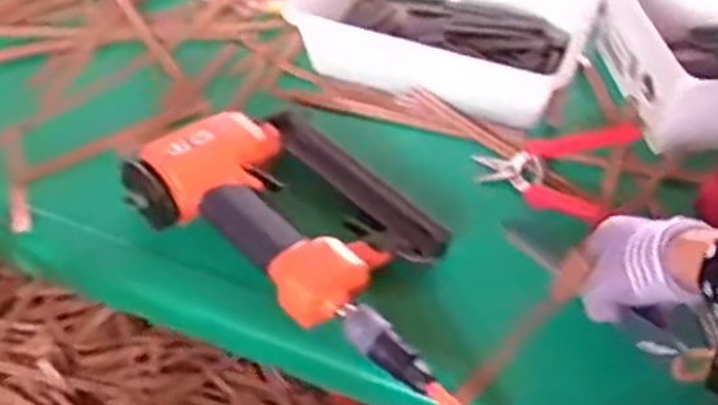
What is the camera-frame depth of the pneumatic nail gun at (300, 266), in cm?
64.4
